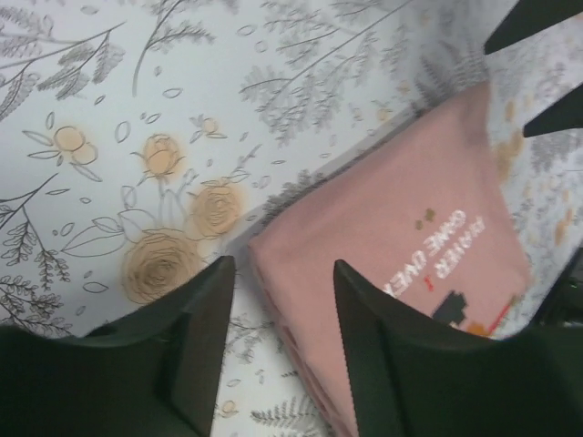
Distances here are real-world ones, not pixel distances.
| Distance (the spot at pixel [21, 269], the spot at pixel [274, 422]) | 17.2 cm |
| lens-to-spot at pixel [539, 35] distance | 40.2 cm |
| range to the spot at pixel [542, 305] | 50.2 cm |
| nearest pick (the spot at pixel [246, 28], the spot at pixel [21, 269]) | The spot at pixel [21, 269] |
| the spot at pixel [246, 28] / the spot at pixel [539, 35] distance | 39.2 cm |
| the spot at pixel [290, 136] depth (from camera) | 21.3 cm |
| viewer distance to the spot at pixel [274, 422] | 22.8 cm |
